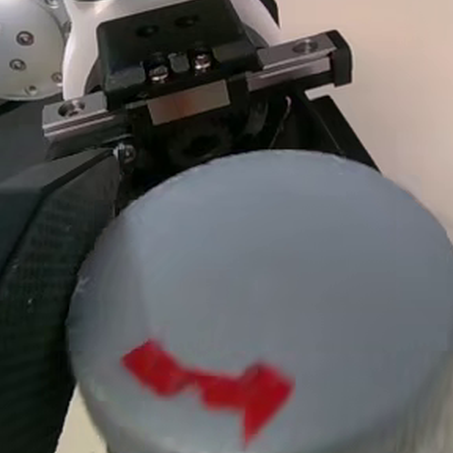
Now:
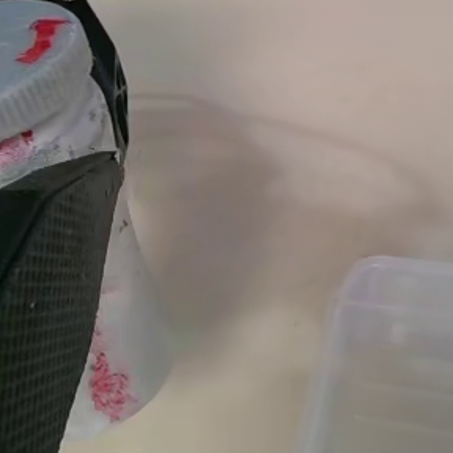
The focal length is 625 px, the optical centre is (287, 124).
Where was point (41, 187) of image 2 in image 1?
on the gripper
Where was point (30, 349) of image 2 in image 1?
on the gripper
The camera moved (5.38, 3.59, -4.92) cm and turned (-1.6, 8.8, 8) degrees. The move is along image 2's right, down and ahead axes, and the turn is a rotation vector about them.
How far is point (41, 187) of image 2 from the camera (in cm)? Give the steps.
Same point in image 1: it moves with the camera, so can't triangulate
Estimated depth ≈ 7.8 cm
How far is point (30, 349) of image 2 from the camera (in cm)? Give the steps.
Same point in image 1: it moves with the camera, so can't triangulate
Estimated depth ≈ 6.6 cm
